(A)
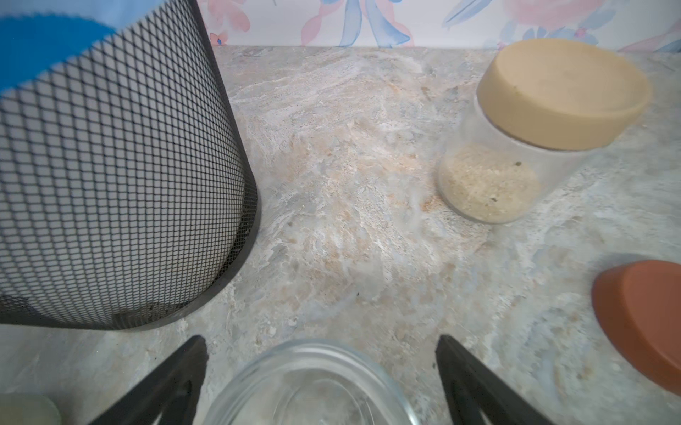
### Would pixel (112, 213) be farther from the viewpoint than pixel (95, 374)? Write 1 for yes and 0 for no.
0

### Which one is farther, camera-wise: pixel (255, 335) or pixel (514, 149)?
Pixel (255, 335).

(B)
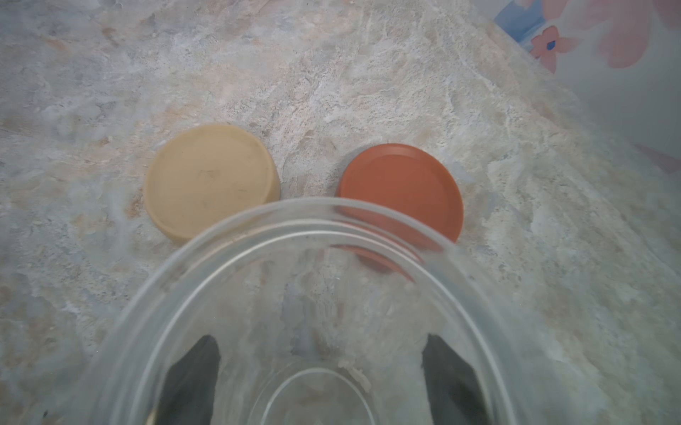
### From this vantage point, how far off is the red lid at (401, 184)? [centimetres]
Roughly 16.6 cm.

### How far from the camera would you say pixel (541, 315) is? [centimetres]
Roughly 15.7 cm.

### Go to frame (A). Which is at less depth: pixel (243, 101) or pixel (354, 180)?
Pixel (354, 180).

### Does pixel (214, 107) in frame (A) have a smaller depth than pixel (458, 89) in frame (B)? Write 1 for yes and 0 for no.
1

